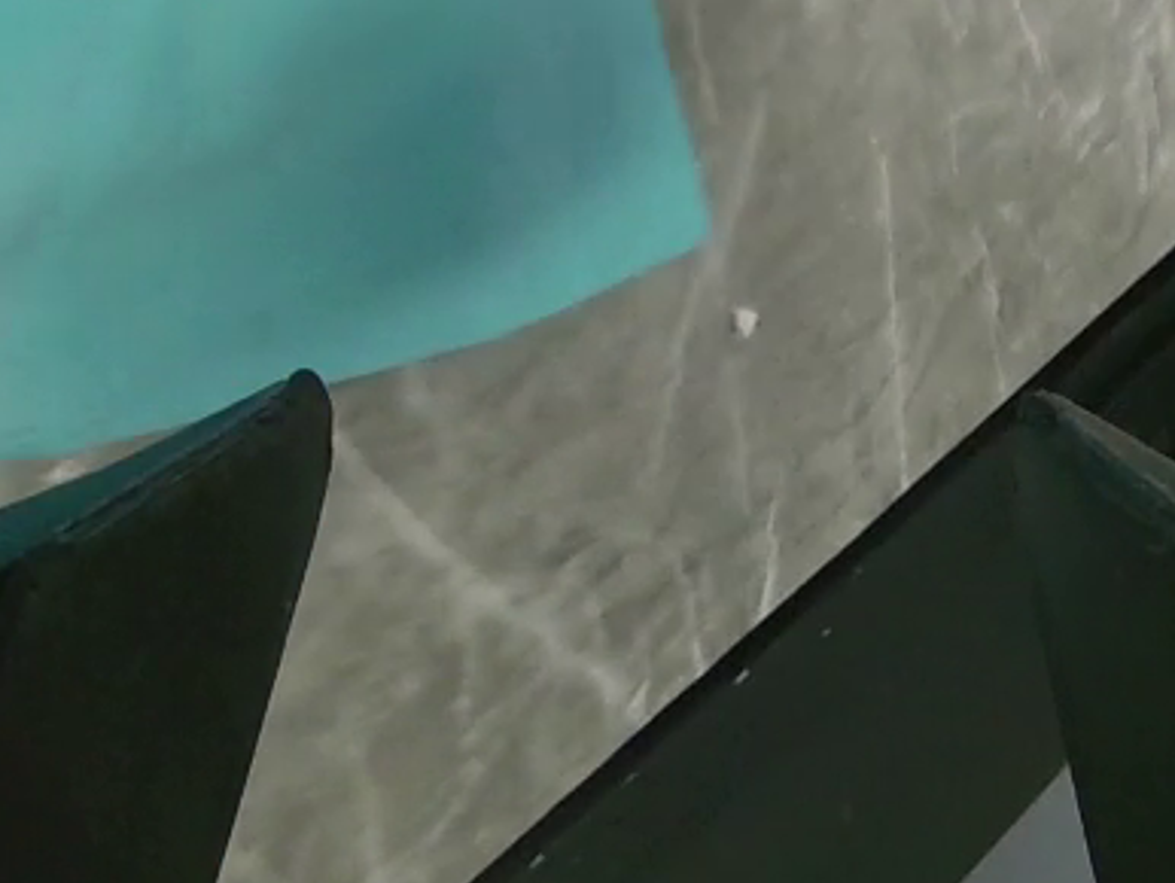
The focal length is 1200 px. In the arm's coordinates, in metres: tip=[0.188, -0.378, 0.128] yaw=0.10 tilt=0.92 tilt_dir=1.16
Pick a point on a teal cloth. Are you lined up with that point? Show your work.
Teal cloth: pixel (208, 50)
Going straight down, the gripper lands at: (387, 303)
Gap right in the image ≈ -0.033 m
Gap up in the image ≈ 0.050 m
Image right, in the arm's axes = (cos(yaw), sin(yaw)) = (cos(0.10), sin(0.10)) = (0.995, 0.100)
Image up, in the arm's axes = (-sin(yaw), cos(yaw)) = (-0.100, 0.995)
Move = gap right · image right + gap up · image up = -0.033 · (0.995, 0.100) + 0.050 · (-0.100, 0.995) = (-0.038, 0.046) m
Goal = tip + move = (0.188, -0.378) + (-0.038, 0.046) = (0.150, -0.332) m
Distance to move = √((-0.038)² + 0.046²) = 0.060 m
Lined up (within 0.02 m)? 0.060 ≥ 0.02, so no
